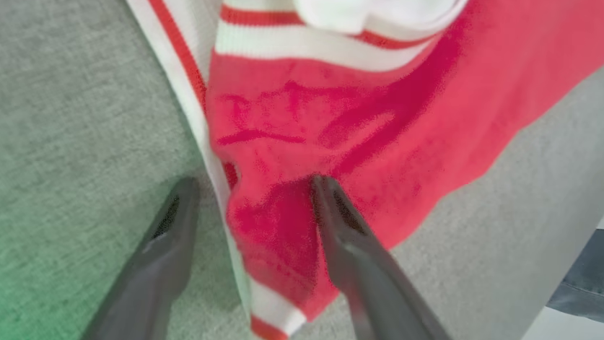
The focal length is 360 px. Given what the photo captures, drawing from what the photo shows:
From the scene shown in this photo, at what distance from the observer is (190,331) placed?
10.6 cm

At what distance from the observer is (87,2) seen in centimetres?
8.1

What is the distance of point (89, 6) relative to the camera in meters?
0.08

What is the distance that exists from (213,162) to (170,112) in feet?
0.06

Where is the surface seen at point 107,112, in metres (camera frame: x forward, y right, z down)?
(0.087, -0.051, -0.015)

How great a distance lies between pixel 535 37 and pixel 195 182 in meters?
0.17

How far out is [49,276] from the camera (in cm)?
8.5

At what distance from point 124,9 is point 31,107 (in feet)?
0.11

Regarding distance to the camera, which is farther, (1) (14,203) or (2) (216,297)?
(2) (216,297)

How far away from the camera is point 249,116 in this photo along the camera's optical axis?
104 millimetres

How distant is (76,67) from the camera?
82mm

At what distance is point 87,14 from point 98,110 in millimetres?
25

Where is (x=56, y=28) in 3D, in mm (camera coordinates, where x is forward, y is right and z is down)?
(79, -61, -35)

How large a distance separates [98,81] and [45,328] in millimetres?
65

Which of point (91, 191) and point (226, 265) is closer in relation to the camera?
point (91, 191)

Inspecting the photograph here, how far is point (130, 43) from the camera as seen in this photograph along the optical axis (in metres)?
0.09

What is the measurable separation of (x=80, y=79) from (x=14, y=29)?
0.062ft

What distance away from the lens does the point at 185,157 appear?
0.323 feet

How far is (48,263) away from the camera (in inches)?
3.34

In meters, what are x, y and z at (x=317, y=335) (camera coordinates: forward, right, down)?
(0.128, 0.005, 0.056)
